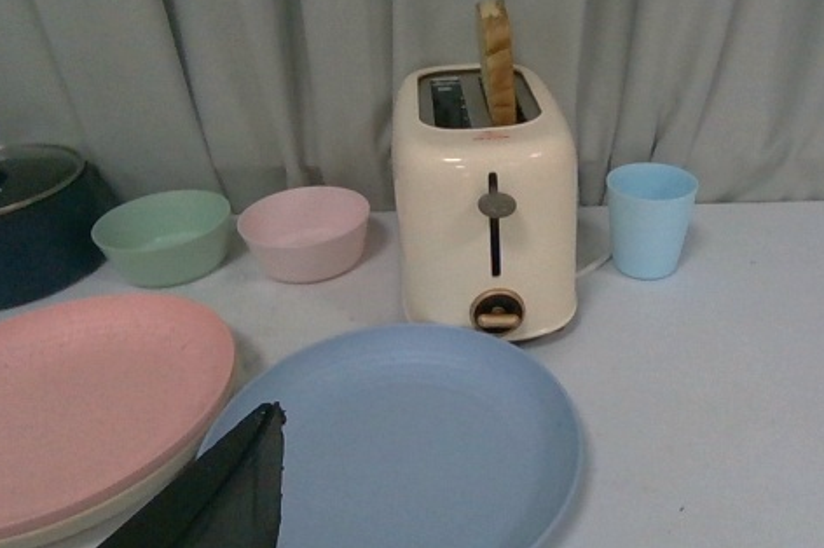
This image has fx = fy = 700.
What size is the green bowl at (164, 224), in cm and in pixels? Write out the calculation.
Real size ≈ 10.5 cm
Edge pixels: (105, 254), (228, 223)
Size in the image = sqrt((228 - 105)^2 + (254 - 223)^2) = 127 px
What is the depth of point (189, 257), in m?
0.611
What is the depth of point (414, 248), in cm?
49.9
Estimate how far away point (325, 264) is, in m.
0.615
